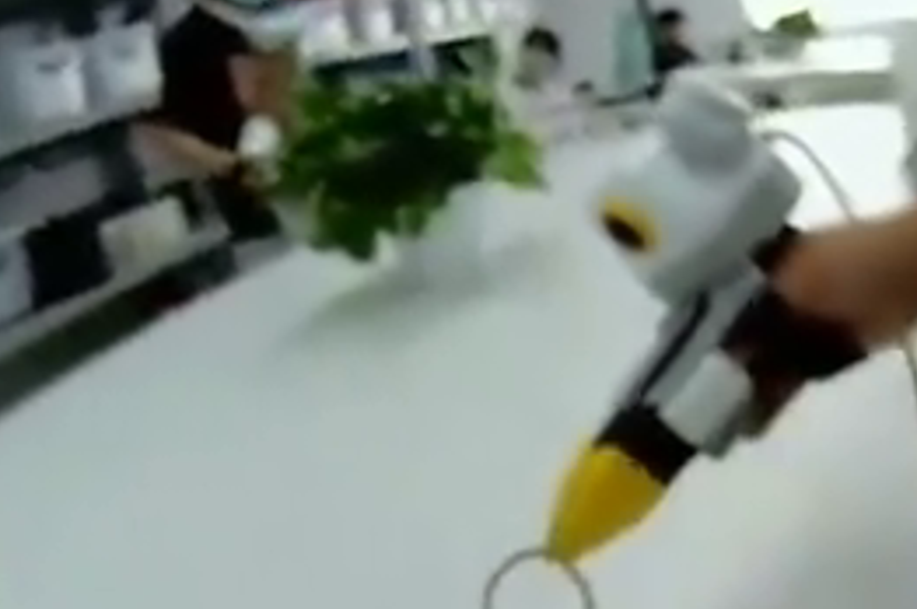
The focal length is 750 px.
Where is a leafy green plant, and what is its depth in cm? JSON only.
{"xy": [376, 159], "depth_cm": 85.5}
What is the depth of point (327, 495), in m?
0.560
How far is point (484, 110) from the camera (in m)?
0.884
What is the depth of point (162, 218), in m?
2.464
